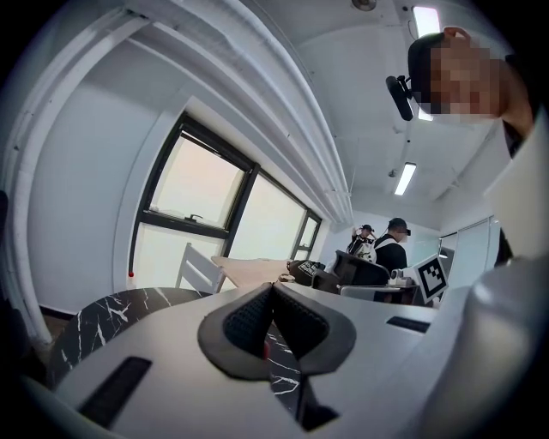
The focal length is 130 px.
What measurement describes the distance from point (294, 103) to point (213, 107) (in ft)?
1.915

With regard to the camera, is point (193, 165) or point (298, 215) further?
point (298, 215)

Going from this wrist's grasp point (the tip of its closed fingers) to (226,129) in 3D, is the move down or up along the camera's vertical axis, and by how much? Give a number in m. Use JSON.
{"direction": "up", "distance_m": 0.814}

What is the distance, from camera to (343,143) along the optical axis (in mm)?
2334

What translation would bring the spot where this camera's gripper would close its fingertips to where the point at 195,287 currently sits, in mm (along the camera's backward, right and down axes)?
(-576, -487, 376)

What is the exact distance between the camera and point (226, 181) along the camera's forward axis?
1342 mm

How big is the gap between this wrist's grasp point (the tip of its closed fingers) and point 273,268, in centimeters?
127.8

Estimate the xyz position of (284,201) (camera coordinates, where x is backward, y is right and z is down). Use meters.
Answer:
(-2.127, 0.206, -0.300)

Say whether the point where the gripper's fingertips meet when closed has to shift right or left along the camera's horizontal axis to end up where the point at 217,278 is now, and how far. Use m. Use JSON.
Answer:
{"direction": "left", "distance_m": 0.302}

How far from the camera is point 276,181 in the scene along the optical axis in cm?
181.6

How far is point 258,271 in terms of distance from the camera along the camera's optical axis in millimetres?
1086

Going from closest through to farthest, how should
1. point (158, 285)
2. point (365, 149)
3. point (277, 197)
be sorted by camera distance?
point (158, 285) < point (277, 197) < point (365, 149)

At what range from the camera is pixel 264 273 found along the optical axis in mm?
1077

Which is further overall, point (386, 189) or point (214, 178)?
point (386, 189)

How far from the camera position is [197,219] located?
1.187 metres

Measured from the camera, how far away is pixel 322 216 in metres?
3.104

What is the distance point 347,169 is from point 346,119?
1.583 meters

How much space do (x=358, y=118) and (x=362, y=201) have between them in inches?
104.44

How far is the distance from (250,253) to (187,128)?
161.4cm

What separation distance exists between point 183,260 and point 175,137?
3.203 ft

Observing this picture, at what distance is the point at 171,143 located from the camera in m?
0.810

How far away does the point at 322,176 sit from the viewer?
1.616 meters

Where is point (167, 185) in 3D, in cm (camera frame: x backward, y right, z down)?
(-92.7, -90.1, -29.1)

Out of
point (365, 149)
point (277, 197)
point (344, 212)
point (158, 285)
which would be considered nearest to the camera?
point (158, 285)

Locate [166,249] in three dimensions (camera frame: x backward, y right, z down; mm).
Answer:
(-973, -952, 273)

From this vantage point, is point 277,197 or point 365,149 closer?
point 277,197

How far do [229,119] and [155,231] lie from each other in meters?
1.093
